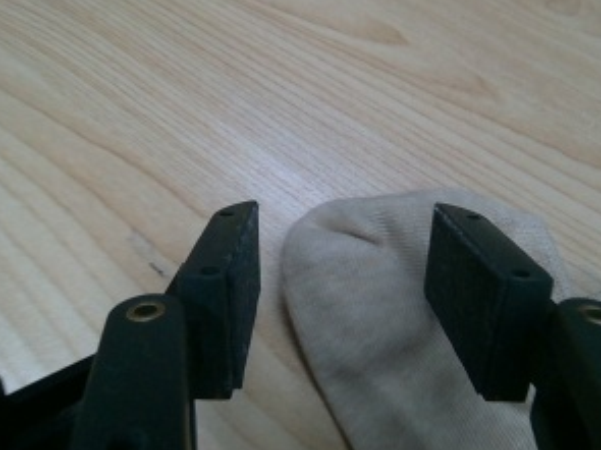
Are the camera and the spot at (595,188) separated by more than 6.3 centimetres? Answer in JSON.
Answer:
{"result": true}
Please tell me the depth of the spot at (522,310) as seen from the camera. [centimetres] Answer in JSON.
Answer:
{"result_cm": 7.1}
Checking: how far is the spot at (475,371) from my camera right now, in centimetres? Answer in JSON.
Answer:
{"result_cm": 7.9}
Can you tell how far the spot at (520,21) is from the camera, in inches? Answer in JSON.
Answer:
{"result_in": 6.4}
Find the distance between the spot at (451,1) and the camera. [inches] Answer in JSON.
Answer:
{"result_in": 6.6}
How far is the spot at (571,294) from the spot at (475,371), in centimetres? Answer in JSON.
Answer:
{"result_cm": 5.9}
